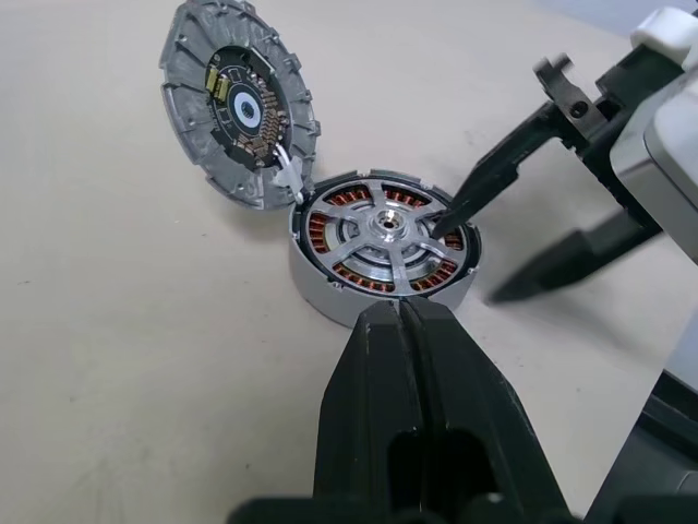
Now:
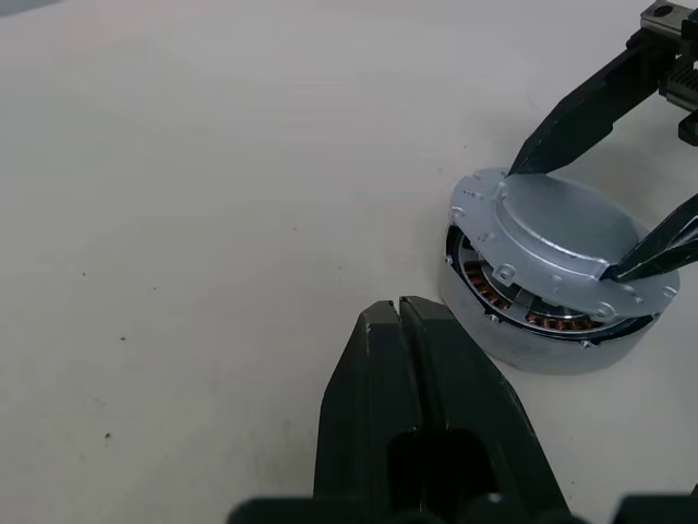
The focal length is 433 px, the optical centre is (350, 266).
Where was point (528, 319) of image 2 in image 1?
hidden
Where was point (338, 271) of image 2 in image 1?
[250, 276]
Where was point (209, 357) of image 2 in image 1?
[86, 356]
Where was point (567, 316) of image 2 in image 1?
hidden
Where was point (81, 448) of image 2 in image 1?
out of view
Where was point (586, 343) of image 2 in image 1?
hidden
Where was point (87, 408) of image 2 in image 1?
out of view
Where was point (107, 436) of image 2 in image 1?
out of view
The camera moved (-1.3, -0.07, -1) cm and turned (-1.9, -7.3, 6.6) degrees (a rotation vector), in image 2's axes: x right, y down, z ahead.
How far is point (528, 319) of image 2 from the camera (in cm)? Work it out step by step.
In image 1: hidden, so can't triangulate
Depth by eye ≈ 15.6 cm
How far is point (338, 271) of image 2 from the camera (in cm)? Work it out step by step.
In image 1: (250, 276)
Lens distortion: small
Without the rotation = (250, 276) rotated by (1.9, 7.3, -6.6) degrees = (308, 270)
Shift in x = 308 - 338 = -30 px
Pixels from centre = 308 - 350 = -42 px
Depth = (focal length * move right - pixels from centre * move ahead) / shift = (433 * (-1.3) - (-42) * (-1)) / (-30) = (-562.9 - 42) / (-30) = -604.9 / (-30) = 20.2 cm
